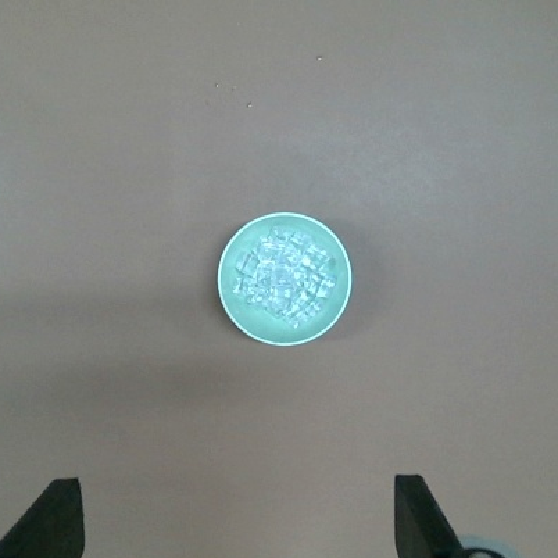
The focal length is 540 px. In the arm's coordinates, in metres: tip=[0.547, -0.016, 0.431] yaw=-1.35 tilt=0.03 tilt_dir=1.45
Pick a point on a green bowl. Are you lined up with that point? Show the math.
Green bowl: at (263, 326)
Where the gripper would land: (270, 305)
Offset right in the image ≈ -0.009 m
Offset up in the image ≈ -0.022 m
Image right, in the arm's axes = (cos(yaw), sin(yaw)) = (cos(-1.35), sin(-1.35)) = (0.219, -0.976)
Image up, in the arm's axes = (-sin(yaw), cos(yaw)) = (0.976, 0.219)
Move = offset right · image right + offset up · image up = -0.009 · (0.219, -0.976) + (-0.022) · (0.976, 0.219) = (-0.023, 0.004) m
Target = tip + move = (0.547, -0.016) + (-0.023, 0.004) = (0.524, -0.012) m
Length of the move = √((-0.023)² + 0.004²) = 0.023 m
Lined up (within 0.02 m)? 0.023 ≥ 0.02, so no
